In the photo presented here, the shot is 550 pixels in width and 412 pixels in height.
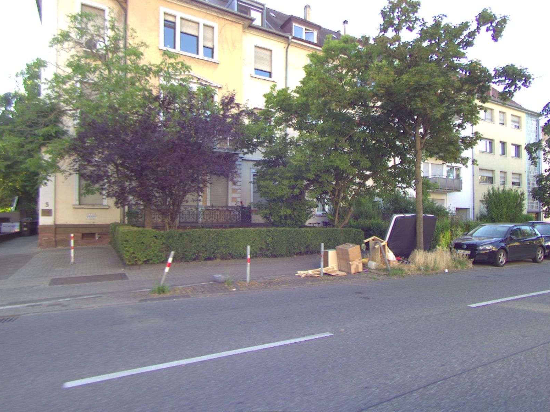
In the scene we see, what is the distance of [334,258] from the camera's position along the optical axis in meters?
10.4

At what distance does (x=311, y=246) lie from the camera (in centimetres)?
1297

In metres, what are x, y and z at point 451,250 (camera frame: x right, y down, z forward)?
(6.31, 1.51, 12.09)

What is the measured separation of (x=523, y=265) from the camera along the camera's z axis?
1142 cm

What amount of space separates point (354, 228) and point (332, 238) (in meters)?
1.31

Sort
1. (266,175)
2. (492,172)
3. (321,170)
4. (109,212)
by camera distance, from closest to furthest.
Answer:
(266,175)
(321,170)
(109,212)
(492,172)

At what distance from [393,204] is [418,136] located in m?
11.0

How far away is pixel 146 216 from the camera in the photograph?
540 inches

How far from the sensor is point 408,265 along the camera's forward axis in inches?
407

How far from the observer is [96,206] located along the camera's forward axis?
52.6 feet

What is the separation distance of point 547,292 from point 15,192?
39.8m

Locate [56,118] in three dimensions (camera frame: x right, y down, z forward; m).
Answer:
(-9.80, -3.74, 15.19)

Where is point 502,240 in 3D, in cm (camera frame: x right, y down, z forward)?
(820, 119, 1216)

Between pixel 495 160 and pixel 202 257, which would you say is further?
pixel 495 160

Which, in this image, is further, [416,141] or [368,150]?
[368,150]

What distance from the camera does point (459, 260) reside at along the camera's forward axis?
11610 millimetres

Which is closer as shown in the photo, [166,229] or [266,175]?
[166,229]

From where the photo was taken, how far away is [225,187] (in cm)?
1811

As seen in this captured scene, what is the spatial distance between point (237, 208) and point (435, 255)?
8.95m

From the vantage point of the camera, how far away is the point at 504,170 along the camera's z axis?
107 feet

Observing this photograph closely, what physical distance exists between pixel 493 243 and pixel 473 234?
2.72ft

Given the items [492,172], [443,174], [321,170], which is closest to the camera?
[321,170]

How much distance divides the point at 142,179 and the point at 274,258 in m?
5.18
